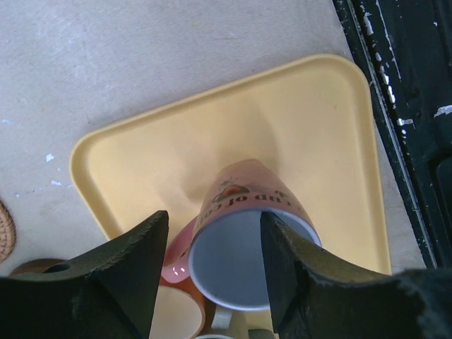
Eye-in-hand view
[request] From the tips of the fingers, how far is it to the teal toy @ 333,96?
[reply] Not found.
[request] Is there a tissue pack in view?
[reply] Nope.
